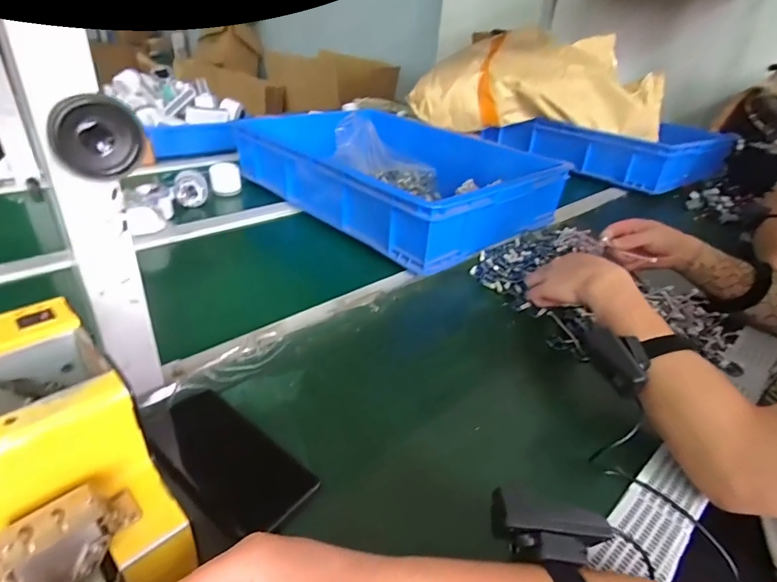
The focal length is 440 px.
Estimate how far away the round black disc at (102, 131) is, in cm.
29.2
